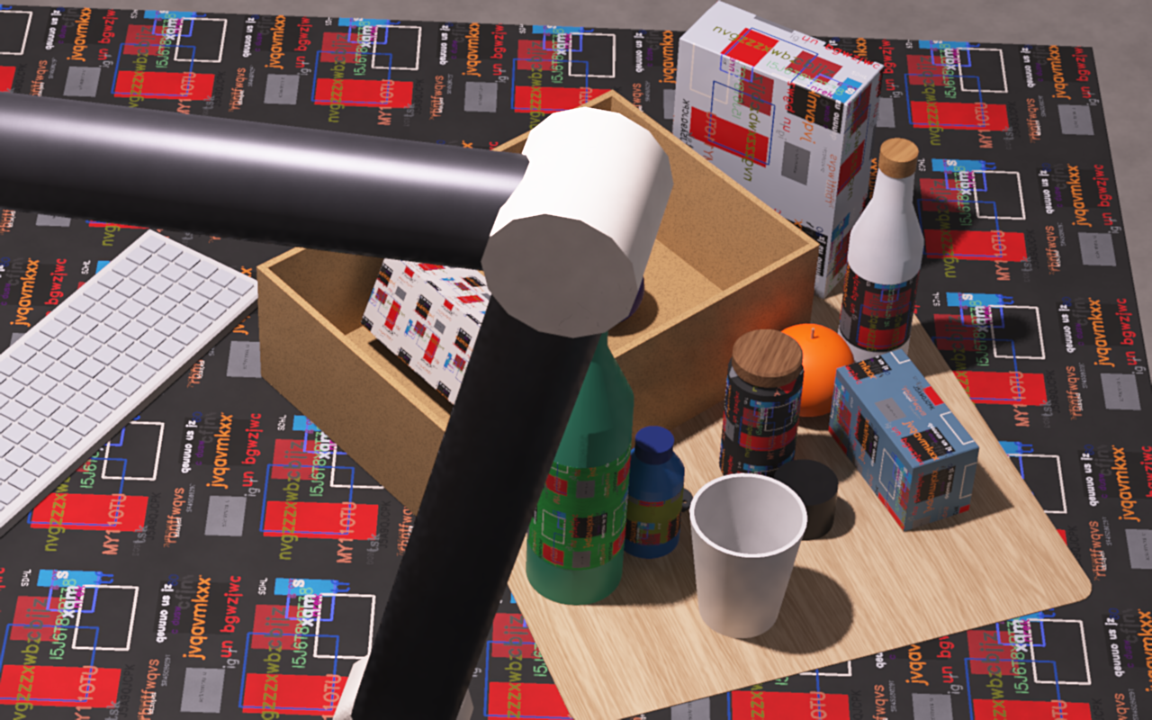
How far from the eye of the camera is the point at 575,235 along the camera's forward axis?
179.4cm

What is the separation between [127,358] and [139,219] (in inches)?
29.62

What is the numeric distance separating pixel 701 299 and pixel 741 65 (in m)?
0.22

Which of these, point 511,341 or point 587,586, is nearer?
point 511,341

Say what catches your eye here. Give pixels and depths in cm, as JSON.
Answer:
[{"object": "bottle", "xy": [884, 260], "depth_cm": 257.1}, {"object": "cylinder", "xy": [812, 493], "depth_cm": 251.2}]

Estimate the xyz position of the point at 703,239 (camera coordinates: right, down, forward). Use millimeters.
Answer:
(109, -103, 2732)

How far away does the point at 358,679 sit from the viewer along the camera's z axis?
2210 mm

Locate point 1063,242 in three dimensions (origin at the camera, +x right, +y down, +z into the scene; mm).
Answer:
(431, -104, 2814)

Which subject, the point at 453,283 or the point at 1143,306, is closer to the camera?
the point at 453,283

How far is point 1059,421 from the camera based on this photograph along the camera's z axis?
264.5cm

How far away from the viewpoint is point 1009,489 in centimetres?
258.2

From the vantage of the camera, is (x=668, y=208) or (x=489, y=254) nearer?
(x=489, y=254)

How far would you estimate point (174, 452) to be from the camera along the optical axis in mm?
2578

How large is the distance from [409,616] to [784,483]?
0.53m

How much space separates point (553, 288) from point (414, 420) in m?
0.66

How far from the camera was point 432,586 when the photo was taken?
2.04 meters

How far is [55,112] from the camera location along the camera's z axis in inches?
74.70

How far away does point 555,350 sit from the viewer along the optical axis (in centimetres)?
188.0
